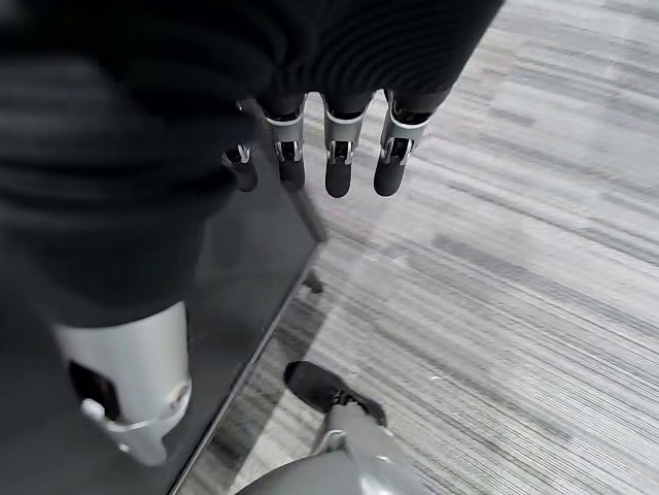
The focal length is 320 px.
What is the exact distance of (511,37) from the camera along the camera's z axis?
0.727 metres

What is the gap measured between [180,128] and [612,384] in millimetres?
686

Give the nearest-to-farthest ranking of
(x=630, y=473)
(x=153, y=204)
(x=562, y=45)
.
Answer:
(x=153, y=204)
(x=630, y=473)
(x=562, y=45)

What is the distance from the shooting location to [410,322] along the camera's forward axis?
0.587 m

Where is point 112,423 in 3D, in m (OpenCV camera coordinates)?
(-0.040, 0.032, 0.066)

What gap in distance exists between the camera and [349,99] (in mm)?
121

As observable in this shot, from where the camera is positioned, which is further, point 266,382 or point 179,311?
point 266,382

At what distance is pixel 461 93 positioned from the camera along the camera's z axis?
0.710 metres

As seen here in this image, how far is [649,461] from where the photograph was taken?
459mm

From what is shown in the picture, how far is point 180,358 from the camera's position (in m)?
0.078

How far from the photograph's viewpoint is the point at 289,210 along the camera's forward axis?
11.71 inches

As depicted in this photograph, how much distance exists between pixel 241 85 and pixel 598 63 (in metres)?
0.941

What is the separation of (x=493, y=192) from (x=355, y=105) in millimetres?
606

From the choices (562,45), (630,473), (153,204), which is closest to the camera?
(153,204)

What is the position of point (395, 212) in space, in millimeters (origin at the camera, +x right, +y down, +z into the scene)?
(167, -104, 659)

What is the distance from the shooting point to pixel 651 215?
0.558 meters

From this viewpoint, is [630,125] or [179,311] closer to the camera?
[179,311]

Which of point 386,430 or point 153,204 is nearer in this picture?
point 153,204

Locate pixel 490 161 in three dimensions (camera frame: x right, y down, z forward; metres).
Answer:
(0.353, -0.205, 0.650)

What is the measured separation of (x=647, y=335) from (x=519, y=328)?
0.184 meters

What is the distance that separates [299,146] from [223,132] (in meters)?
0.115

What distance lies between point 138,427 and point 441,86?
11.0 centimetres

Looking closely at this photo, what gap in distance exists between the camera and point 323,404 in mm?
574
